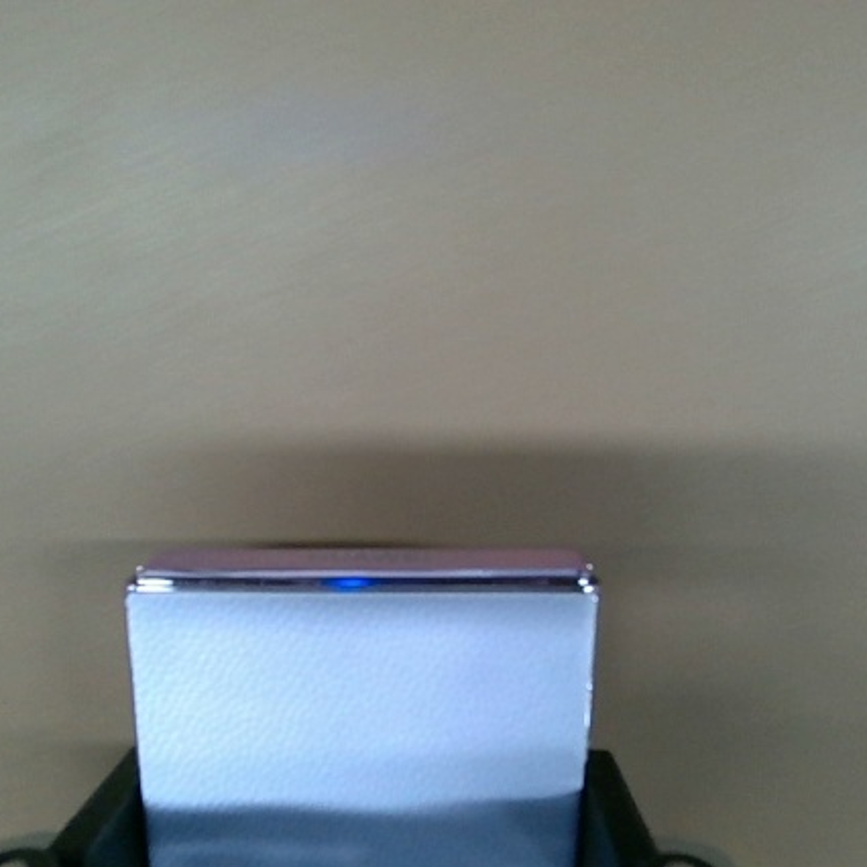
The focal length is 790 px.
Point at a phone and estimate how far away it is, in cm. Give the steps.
Position in the image: (365, 717)
Edge pixels: (139, 762), (585, 762)
Size in pixels = 585 − 139 = 446 px
Physical size ≈ 7.3 cm
Depth = focal length × physical size ÷ size in pixels = 790 × 7.3 ÷ 446 = 12.9 cm
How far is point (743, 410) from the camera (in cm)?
16.8
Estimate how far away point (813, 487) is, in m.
0.172
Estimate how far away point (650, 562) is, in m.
0.171
